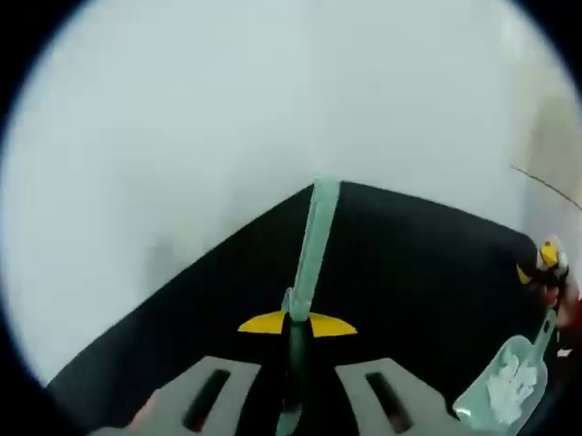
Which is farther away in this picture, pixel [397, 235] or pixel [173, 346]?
Pixel [397, 235] is the more distant one.
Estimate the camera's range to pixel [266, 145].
Depth: 17.0in.
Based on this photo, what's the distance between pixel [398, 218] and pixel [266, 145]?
Roughly 13.2in in a straight line.
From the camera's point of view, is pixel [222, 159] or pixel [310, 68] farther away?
Pixel [310, 68] is more distant.
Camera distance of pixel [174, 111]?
Roughly 9.8in from the viewpoint.
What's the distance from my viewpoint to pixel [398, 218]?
Its depth is about 14.5in.
